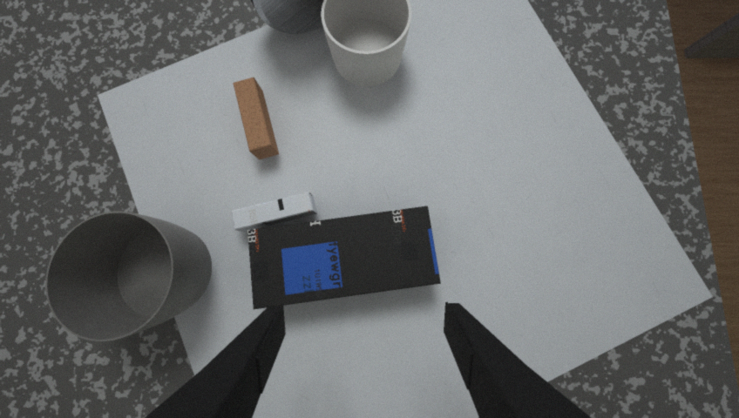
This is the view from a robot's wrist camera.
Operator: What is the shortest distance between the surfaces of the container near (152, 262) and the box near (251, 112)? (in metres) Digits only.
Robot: 0.074
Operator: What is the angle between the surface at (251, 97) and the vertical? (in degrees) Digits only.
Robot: 90
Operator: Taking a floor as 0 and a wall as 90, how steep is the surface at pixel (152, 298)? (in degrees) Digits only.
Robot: 0
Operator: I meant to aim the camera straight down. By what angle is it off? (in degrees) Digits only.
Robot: 9
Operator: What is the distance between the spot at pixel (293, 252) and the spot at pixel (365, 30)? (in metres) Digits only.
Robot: 0.195
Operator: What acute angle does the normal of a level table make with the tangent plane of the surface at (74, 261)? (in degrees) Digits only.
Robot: 2
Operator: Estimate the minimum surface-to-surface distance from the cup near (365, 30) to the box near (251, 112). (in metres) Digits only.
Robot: 0.064
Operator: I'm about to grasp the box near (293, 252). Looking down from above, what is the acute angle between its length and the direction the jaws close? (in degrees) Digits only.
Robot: 7
